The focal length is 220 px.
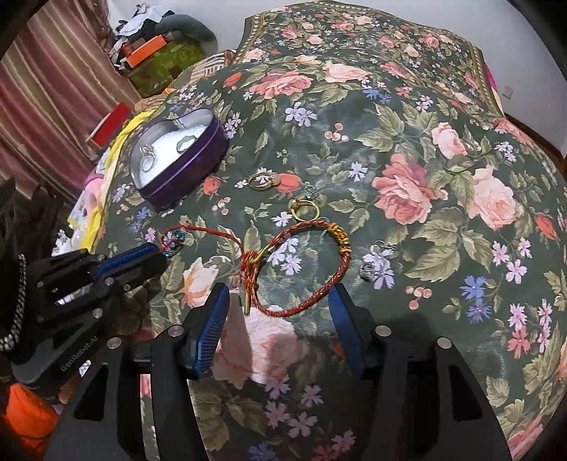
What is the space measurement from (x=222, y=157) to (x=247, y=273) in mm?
113

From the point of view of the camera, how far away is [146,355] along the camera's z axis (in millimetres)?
63

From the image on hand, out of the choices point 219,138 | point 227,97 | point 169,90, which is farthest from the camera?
point 169,90

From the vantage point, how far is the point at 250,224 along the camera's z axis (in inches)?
5.96

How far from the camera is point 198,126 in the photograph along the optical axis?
7.21 inches

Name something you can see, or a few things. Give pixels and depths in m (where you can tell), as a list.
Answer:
- beaded bracelet [174,243]
- purple heart-shaped tin [209,149]: 0.170 m
- bedspread [408,142]: 0.139 m

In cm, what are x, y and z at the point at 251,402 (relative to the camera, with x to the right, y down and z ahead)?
(-1.4, 9.4, 9.6)

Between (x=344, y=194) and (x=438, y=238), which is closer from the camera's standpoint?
(x=438, y=238)

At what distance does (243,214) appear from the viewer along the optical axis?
0.511 feet

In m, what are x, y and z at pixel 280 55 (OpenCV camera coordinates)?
(0.009, -0.421, 0.388)

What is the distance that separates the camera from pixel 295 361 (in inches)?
4.21

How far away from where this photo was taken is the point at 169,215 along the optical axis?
17.3 cm

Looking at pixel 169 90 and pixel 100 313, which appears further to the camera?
pixel 169 90

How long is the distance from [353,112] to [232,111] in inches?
4.77

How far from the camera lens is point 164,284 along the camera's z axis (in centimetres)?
14.4

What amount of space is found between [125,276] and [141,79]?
1.761m

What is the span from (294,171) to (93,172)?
1308 millimetres

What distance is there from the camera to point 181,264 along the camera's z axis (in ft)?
0.490
